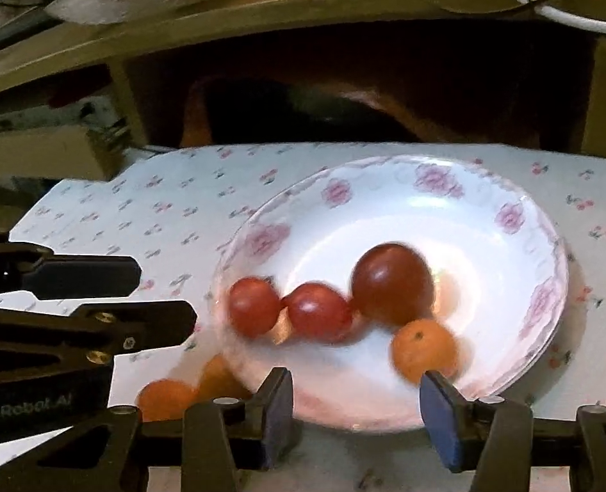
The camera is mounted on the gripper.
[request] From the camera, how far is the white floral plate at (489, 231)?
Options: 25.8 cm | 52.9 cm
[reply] 25.8 cm
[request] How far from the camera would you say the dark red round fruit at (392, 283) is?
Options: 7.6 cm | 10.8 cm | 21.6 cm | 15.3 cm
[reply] 21.6 cm
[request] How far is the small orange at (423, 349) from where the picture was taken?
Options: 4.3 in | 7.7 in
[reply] 7.7 in
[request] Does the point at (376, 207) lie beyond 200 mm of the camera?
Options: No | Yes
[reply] Yes
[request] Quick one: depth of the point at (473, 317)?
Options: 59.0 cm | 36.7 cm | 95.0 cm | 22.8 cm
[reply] 22.8 cm
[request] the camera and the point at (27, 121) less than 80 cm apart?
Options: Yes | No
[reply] Yes
